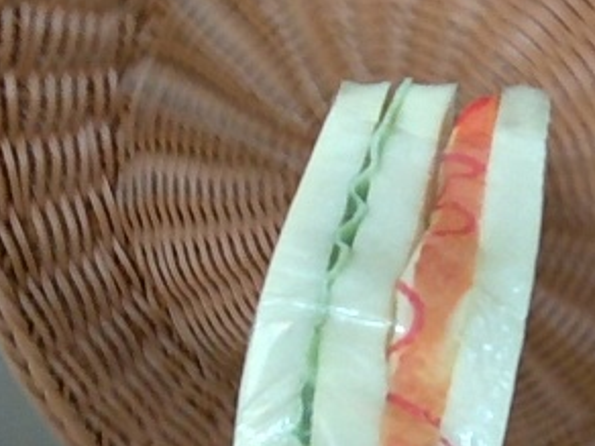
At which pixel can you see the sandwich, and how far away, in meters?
(392, 387), 0.135 meters

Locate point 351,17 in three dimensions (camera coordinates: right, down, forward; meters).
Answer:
(0.019, -0.068, 0.270)

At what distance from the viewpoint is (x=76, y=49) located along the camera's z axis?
0.938ft

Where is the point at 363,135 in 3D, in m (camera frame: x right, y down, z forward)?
(0.015, -0.019, 0.173)

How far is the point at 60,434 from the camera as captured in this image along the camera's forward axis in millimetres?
293

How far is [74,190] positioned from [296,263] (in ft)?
0.569

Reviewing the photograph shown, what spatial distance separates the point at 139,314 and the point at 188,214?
4.6cm

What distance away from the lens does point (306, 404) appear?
135mm

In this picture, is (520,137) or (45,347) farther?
(45,347)

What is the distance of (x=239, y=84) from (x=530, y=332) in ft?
0.440

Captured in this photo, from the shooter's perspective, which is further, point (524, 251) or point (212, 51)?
point (212, 51)

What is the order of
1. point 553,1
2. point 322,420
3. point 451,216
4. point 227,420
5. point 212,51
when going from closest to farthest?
point 322,420 → point 451,216 → point 553,1 → point 212,51 → point 227,420

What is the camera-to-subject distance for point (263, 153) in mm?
288

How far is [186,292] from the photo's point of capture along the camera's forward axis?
311 millimetres

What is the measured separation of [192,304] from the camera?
31.2 cm

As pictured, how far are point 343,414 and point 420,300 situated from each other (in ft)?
0.085

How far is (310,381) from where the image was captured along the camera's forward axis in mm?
137

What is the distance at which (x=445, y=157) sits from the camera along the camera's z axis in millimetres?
166
